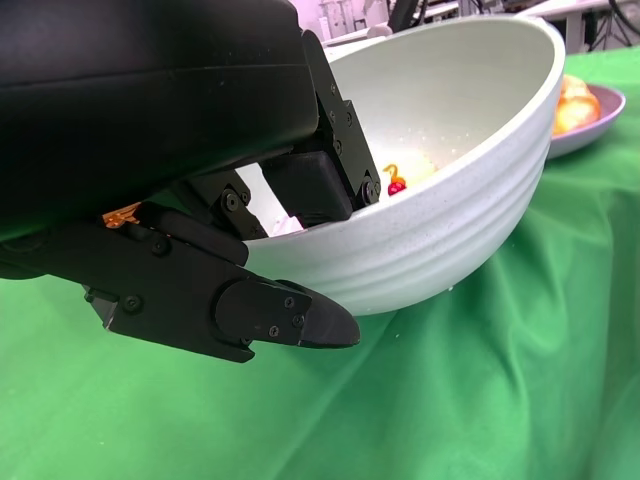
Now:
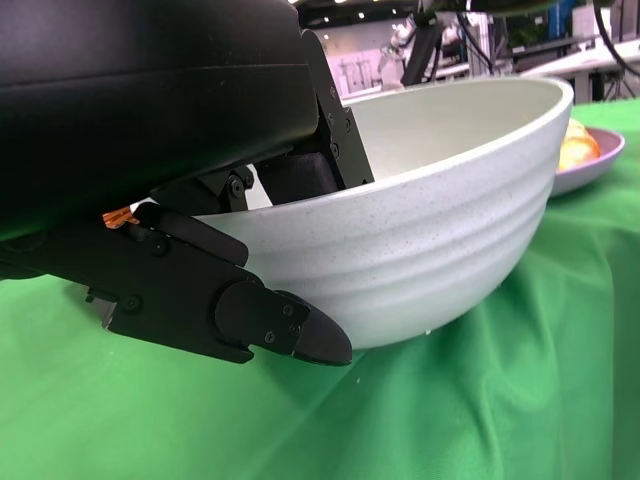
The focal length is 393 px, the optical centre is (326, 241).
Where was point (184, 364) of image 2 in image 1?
hidden
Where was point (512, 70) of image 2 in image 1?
[502, 9]
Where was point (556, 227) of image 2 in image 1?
[560, 189]
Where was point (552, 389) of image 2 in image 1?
[564, 336]
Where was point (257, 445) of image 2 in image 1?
[315, 393]
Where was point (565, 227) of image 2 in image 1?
[569, 188]
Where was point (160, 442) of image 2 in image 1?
[225, 395]
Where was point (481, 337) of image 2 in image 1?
[502, 294]
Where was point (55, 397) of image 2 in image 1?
[112, 360]
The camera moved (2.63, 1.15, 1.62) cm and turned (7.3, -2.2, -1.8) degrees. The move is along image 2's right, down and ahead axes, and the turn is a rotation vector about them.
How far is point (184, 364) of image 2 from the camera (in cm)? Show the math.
In image 1: hidden, so can't triangulate
Depth by eye: about 21.5 cm
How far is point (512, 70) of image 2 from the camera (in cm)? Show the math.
In image 1: (502, 9)
Lens distortion: small
Corrected for the turn = (502, 9) rotated by (-7.3, 2.2, 1.8) degrees = (515, 74)
Parallax in y = 74 - 70 = 4 px, too small to triangulate
Depth by eye: about 277.9 cm
